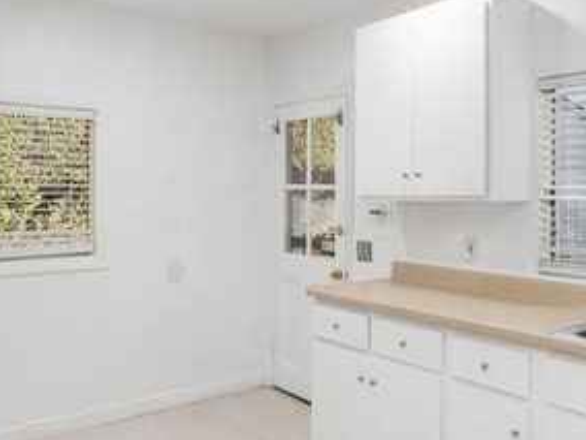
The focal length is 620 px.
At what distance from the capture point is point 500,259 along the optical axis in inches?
118

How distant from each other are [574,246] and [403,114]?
99 cm

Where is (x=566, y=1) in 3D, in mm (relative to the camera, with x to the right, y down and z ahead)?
(1213, -971, 2696)

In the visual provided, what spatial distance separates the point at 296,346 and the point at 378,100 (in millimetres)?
1943

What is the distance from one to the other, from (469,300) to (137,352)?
2.17 metres

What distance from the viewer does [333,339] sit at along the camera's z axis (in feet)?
9.99

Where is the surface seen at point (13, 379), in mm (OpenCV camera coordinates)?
(-1556, 880, 3556)

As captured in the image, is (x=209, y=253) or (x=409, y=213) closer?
(x=409, y=213)

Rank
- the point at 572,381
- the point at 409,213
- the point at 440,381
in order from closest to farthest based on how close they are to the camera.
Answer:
the point at 572,381, the point at 440,381, the point at 409,213

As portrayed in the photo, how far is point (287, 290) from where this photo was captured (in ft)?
14.4

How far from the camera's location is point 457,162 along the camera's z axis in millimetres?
2785

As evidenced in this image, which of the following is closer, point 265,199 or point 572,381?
point 572,381

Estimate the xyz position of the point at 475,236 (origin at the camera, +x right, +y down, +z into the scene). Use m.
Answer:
(0.92, 0.08, 3.11)

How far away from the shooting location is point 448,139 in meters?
2.81

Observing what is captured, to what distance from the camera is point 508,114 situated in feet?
8.91

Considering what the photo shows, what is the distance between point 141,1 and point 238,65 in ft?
2.96

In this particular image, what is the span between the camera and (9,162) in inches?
139

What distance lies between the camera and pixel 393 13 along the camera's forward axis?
11.8 feet

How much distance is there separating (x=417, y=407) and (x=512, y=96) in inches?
55.4

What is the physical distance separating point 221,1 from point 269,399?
8.54ft

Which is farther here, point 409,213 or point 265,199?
point 265,199

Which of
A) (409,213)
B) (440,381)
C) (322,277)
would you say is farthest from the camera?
(322,277)

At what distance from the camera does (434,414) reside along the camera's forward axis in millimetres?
2535
